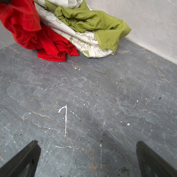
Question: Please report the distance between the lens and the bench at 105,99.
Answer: ~10.3 in.

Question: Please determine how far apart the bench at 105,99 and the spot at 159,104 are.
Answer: ~5.5 in.

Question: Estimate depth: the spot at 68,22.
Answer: ~11.1 in.

